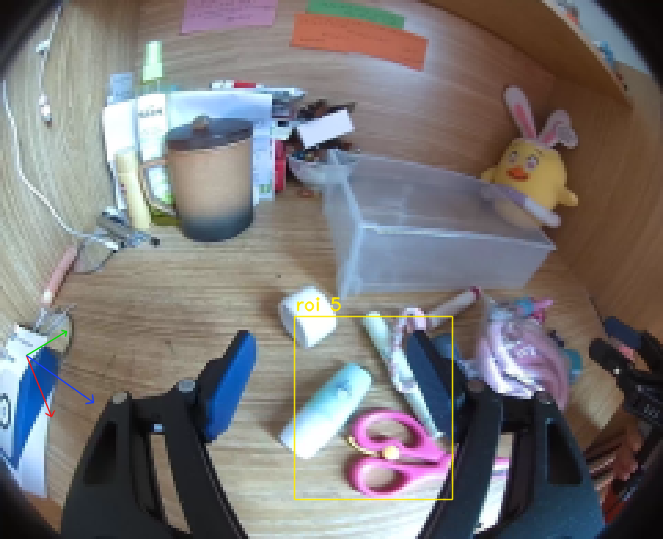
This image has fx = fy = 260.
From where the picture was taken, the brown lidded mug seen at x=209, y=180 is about 20.0 centimetres away.
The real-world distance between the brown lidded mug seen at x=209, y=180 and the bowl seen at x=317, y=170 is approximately 15.3 centimetres.
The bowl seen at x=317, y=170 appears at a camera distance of 31.3 centimetres.
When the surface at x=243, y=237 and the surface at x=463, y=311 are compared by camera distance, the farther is the surface at x=243, y=237.
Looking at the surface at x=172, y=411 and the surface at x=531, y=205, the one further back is the surface at x=531, y=205.
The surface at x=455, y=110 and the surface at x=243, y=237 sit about 41.2 centimetres from each other.
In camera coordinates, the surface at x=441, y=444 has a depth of 13.2 centimetres.
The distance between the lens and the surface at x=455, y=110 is 35.3 centimetres.
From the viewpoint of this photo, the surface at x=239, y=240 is 25.8 centimetres away.
